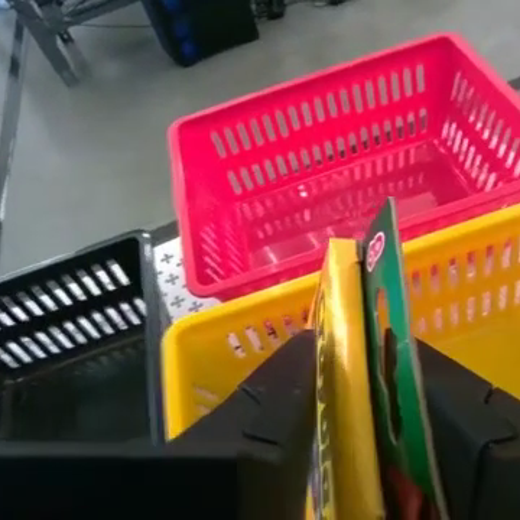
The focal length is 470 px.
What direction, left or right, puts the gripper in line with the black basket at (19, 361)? left
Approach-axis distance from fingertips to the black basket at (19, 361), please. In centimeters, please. 11.2
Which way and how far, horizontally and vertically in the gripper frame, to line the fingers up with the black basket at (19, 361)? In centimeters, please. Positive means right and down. [-16.2, 7.4]
